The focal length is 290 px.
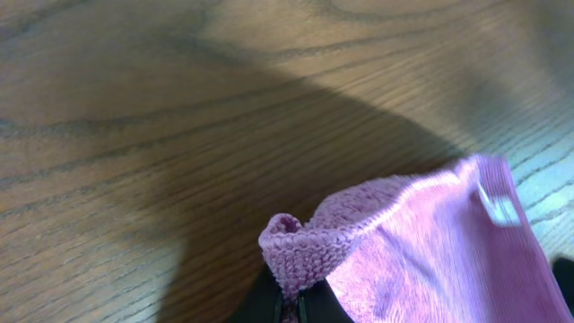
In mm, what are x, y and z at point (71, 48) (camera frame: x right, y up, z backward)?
(-110, 57, -145)

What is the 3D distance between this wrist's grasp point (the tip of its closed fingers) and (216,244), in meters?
0.080

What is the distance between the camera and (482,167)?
0.736 ft

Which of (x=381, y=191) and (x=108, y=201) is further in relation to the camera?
(x=381, y=191)

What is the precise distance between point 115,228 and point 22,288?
0.045 metres

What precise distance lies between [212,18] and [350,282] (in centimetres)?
17.7

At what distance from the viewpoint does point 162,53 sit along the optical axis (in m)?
0.159

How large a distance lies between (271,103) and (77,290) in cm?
14.0

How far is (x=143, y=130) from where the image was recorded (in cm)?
15.4

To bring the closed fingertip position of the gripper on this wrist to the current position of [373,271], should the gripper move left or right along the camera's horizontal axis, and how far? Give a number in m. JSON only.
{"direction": "right", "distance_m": 0.055}

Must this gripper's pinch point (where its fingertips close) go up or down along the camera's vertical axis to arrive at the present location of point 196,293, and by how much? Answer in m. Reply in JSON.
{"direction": "down", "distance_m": 0.038}

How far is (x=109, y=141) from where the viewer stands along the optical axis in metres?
0.149

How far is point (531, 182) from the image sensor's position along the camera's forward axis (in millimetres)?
247

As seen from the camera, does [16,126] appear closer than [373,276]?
Yes

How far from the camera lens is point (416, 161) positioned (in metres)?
0.209

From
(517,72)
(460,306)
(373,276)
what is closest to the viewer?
(373,276)

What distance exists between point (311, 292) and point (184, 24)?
15.9cm

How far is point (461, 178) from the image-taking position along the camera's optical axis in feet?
0.706

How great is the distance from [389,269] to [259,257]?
88 mm

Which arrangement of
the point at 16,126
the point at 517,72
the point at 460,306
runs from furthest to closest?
1. the point at 517,72
2. the point at 460,306
3. the point at 16,126

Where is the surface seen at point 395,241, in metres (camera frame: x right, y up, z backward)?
(0.072, -0.053, -0.195)

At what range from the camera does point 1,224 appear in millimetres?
133

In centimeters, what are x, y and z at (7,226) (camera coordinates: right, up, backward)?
(-13.1, -3.0, -13.4)

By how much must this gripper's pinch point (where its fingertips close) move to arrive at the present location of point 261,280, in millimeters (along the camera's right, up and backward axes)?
(-6, 5, 25)

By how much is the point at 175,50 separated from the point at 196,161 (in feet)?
0.207

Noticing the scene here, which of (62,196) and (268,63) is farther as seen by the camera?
(268,63)

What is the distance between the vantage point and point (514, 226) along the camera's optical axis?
0.223 m
